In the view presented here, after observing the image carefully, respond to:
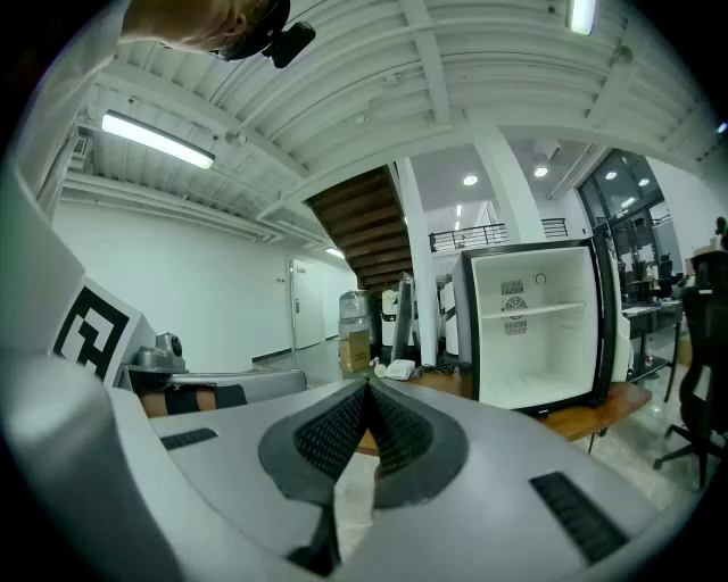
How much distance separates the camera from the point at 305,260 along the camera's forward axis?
4893 mm

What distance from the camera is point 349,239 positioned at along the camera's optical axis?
3.644 meters

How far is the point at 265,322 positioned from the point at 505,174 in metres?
4.901

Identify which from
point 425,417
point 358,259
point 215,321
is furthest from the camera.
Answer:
point 358,259

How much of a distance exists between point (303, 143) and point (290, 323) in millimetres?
3910

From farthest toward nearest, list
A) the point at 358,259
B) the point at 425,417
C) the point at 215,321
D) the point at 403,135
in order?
the point at 358,259 > the point at 215,321 > the point at 403,135 > the point at 425,417

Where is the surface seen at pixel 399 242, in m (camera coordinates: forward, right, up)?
(3.424, 0.721, 1.060)

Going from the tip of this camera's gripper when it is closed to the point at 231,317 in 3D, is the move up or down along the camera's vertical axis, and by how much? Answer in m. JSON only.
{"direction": "down", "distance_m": 0.441}

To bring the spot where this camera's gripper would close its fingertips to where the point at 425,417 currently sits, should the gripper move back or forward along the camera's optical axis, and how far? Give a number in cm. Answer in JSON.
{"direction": "back", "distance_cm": 4.6}

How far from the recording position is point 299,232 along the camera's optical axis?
387.5 centimetres

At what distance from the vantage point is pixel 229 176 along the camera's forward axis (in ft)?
6.788

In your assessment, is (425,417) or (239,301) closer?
(425,417)

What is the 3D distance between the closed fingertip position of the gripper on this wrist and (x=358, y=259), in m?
4.034

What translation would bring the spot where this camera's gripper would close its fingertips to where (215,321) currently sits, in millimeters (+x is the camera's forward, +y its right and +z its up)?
(2653, -2952, -484)

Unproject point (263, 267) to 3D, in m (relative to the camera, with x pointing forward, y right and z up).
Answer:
(3.801, -2.464, 0.641)

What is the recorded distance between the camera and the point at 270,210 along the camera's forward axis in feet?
9.558

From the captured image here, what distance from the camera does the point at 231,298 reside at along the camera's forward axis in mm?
3096

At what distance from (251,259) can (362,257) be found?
262.3 centimetres

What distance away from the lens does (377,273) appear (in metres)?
4.019

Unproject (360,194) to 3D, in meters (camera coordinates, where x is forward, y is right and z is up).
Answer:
(2.894, -0.088, 1.819)

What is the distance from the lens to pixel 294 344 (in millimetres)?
4226

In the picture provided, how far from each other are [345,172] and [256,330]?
3641 millimetres

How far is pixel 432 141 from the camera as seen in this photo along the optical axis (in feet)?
5.673

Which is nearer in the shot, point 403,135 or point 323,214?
point 403,135

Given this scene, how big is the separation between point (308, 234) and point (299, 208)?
1.032 metres

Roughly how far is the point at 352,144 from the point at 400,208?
133.0cm

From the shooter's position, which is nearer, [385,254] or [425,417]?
[425,417]
